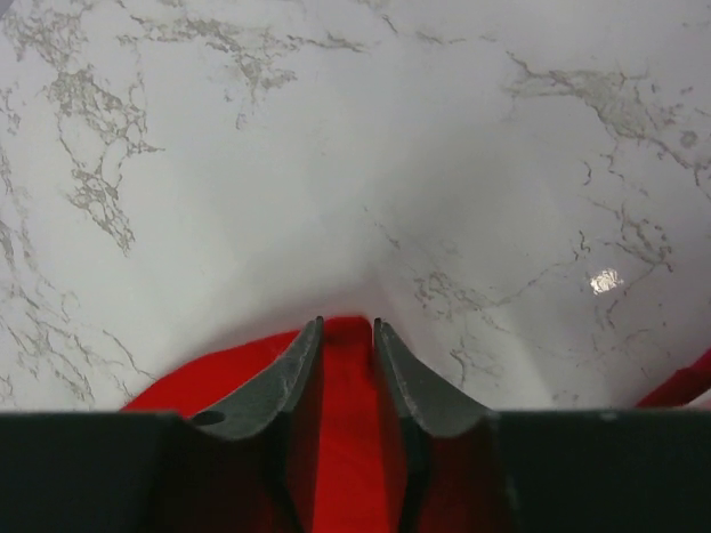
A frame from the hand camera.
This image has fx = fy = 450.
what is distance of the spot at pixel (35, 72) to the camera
About 22.3 centimeters

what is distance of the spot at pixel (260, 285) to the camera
About 19.2 centimeters

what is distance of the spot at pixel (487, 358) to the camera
About 16.2 centimeters

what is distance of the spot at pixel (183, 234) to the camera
About 20.3 centimeters

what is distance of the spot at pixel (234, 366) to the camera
About 20.1 centimeters

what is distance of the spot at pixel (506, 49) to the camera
About 14.6 centimeters

